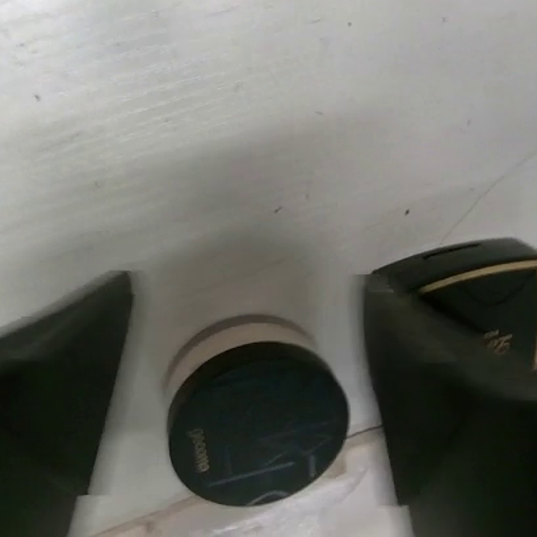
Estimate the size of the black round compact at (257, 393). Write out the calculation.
Actual size ≈ 6.3 cm
Edge pixels: (255, 316), (260, 503)
Size in the image = √((260 − 255)² + (503 − 316)²) = 187 px
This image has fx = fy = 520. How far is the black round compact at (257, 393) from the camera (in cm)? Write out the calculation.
Distance from the camera = focal length × actual size / size in the image = 520 × 6.3 / 187 = 17.5 cm
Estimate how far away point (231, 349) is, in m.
0.16
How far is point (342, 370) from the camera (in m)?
0.20
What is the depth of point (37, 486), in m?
0.08
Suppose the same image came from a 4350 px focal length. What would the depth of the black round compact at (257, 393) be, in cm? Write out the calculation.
Distance from the camera = focal length × actual size / size in the image = 4350 × 6.3 / 187 = 146.6 cm
